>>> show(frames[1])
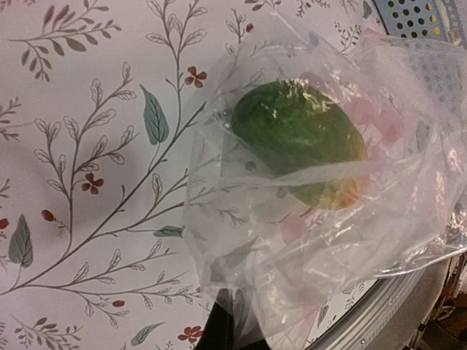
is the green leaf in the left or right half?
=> Left.
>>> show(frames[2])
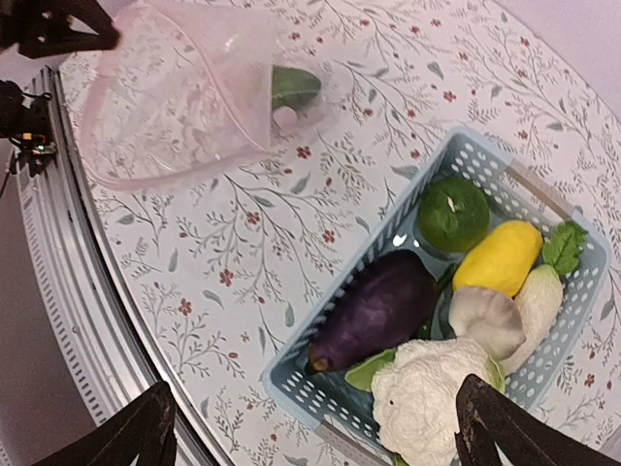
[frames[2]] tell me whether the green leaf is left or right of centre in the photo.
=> Right.
